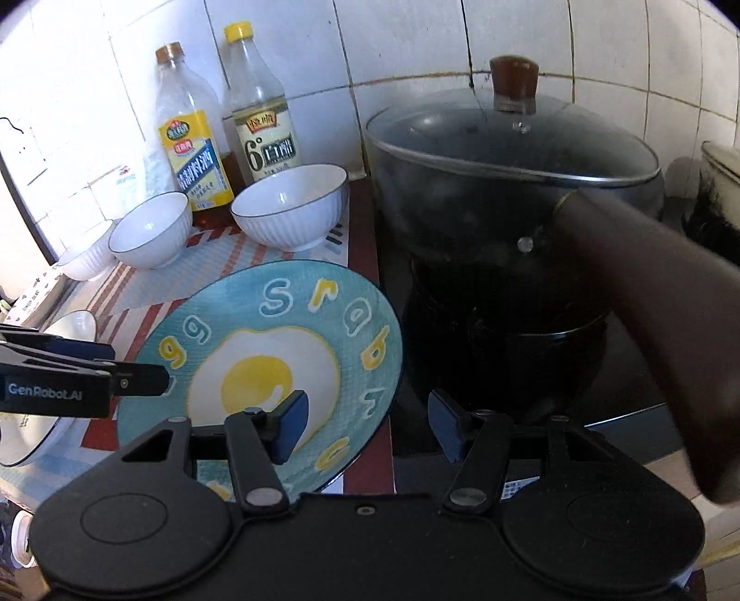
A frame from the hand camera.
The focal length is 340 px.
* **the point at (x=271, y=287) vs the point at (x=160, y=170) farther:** point at (x=160, y=170)
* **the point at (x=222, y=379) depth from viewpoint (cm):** 23.8
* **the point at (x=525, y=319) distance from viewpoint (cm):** 24.2
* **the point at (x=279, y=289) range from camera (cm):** 26.8
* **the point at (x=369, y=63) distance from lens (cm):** 33.1
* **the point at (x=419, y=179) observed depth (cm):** 20.2
